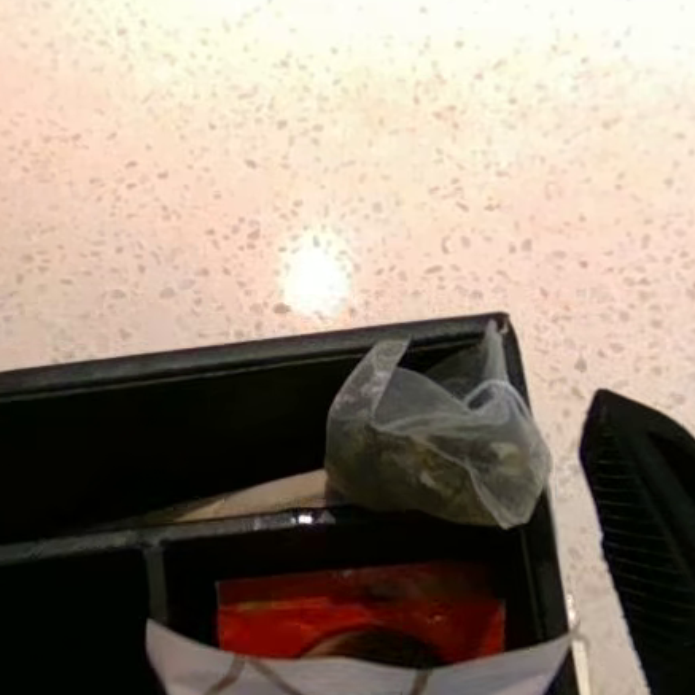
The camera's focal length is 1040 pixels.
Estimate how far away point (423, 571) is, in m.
0.219
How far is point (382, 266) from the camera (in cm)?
32.4
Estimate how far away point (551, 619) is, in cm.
20.4
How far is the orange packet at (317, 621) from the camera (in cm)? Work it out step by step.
Real size ≈ 6.1 cm
Edge pixels: (214, 630), (505, 606)
Size in pixels = √((505 − 214)² + (630 − 606)²) = 292 px
Distance = focal length × real size ÷ size in pixels = 1040 × 6.1 ÷ 292 = 21.7 cm
